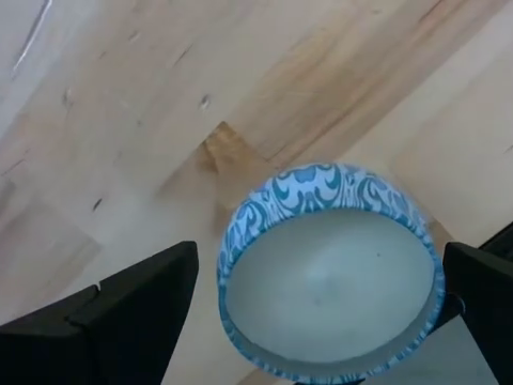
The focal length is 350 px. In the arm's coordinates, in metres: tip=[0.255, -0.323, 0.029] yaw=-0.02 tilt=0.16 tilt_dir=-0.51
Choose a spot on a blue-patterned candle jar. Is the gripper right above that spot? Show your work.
Blue-patterned candle jar: pixel (332, 279)
Where the gripper would land: (323, 255)
Gap right in the image ≈ 0.000 m
Gap up in the image ≈ 0.001 m
Image right, in the arm's axes = (cos(yaw), sin(yaw)) = (cos(-0.02), sin(-0.02)) = (1.000, -0.020)
Image up, in the arm's axes = (-sin(yaw), cos(yaw)) = (0.020, 1.000)
Move = gap right * image right + gap up * image up = 0.000 * (1.000, -0.020) + 0.001 * (0.020, 1.000) = (0.000, 0.001) m
Target = tip + move = (0.255, -0.323) + (0.000, 0.001) = (0.255, -0.322) m
Distance to move = sqrt(0.000^2 + 0.001^2) = 0.001 m
Lined up (within 0.02 m)? 0.001 < 0.02, so yes
